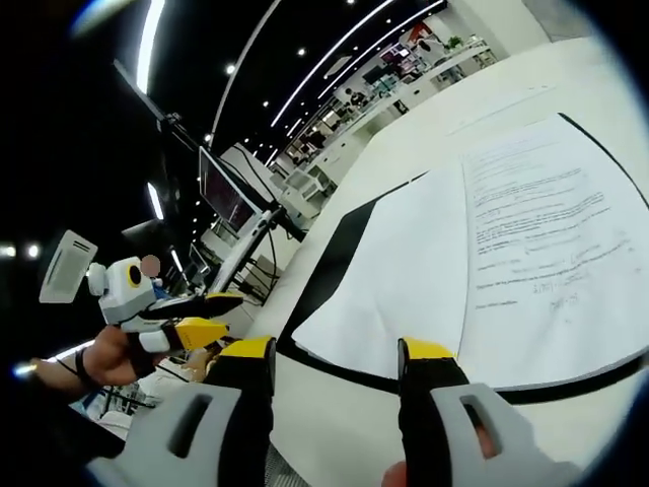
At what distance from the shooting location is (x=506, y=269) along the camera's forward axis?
11.6 centimetres

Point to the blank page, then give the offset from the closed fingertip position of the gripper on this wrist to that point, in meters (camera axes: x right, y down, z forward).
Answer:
(406, 275), offset (0.070, -0.035, 0.080)

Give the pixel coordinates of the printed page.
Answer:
(537, 255)

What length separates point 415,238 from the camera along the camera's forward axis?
9.15 inches

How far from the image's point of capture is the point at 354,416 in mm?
138

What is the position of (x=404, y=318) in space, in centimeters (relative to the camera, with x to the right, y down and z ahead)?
(6.2, 6.0, 17.0)

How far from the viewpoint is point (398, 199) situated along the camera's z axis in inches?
13.19

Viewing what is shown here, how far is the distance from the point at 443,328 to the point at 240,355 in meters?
0.132

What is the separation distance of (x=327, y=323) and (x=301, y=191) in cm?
328.3

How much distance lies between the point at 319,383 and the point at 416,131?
0.638m

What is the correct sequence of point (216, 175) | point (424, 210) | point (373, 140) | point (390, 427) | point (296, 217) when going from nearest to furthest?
point (390, 427), point (424, 210), point (216, 175), point (373, 140), point (296, 217)

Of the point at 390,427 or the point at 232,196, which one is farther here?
the point at 232,196

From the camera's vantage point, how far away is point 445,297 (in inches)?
5.87

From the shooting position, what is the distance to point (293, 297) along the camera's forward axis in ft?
1.311

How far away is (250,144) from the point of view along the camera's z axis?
187.14 inches

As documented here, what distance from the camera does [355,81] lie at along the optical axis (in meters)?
4.478

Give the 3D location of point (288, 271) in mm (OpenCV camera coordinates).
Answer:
(-111, 58, 533)

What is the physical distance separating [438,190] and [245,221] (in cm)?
50.7

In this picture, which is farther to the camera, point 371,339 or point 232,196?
point 232,196
